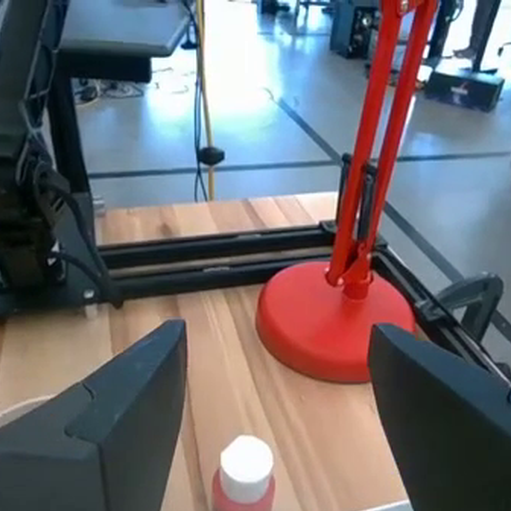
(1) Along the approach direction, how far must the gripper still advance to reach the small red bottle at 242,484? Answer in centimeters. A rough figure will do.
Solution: Approx. 9cm.
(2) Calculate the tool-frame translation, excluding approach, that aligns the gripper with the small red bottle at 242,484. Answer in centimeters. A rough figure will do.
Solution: 1cm to the left and 12cm down.
